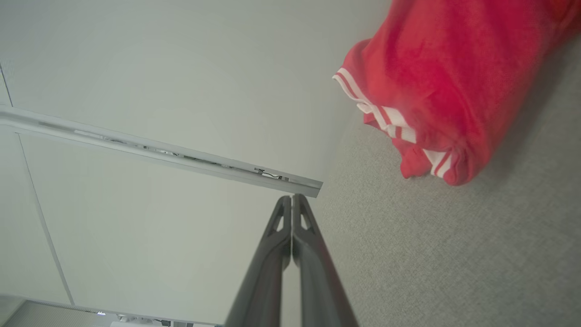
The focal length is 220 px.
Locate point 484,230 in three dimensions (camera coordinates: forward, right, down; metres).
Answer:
(0.132, 0.121, 0.041)

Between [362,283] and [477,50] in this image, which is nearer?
[477,50]

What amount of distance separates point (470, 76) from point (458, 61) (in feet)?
0.044

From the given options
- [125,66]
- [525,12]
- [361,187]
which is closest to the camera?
[525,12]

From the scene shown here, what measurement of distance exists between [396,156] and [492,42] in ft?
0.415

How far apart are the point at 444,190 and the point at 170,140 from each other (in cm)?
60.7

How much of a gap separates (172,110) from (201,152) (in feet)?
0.428

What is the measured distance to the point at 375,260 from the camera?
0.224 m

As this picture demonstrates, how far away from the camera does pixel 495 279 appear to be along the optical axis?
0.121 meters

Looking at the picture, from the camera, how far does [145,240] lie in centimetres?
77.9

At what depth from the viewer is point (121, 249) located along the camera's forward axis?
2.611ft

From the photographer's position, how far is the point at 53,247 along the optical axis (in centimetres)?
77.5

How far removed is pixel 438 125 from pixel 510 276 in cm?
9.1

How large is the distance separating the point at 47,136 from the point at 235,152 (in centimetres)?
49.5

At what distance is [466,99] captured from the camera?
12.8 centimetres

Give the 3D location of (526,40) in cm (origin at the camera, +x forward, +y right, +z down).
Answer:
(11.0, 12.7, -6.6)

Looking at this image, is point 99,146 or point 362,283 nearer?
point 362,283

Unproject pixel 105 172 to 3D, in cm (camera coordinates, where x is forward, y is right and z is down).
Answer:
(62.2, -52.7, 2.7)

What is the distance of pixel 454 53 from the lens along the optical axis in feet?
0.452

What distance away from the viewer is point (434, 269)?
16.0 cm

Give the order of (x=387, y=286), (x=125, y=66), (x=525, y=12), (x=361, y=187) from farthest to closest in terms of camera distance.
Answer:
1. (x=125, y=66)
2. (x=361, y=187)
3. (x=387, y=286)
4. (x=525, y=12)

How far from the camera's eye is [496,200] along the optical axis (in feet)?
0.426

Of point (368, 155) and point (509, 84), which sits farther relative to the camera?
point (368, 155)
